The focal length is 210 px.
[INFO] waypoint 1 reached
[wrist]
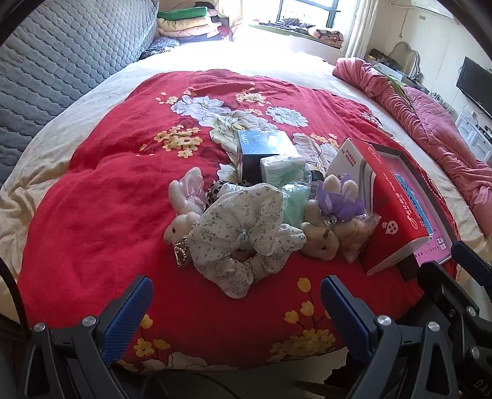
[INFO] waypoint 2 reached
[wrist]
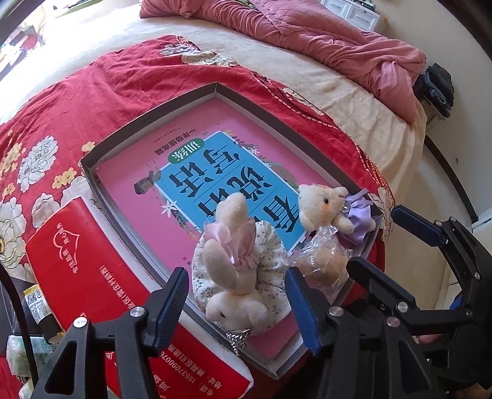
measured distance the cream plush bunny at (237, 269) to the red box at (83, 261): 3.9 inches.
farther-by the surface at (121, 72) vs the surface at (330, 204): 3.8 inches.
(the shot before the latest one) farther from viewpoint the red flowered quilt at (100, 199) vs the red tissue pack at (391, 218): The red flowered quilt.
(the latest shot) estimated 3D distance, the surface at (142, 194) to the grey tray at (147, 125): 3.9 inches.
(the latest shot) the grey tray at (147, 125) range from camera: 9.2 inches.
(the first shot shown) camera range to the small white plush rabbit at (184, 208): 7.7 inches.
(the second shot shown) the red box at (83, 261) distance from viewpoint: 3.6 inches.
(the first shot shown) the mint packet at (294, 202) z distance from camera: 8.1 inches.
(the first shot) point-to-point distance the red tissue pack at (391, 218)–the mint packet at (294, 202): 4.8 inches.
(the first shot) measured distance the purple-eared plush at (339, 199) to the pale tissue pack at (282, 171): 2.8 inches.
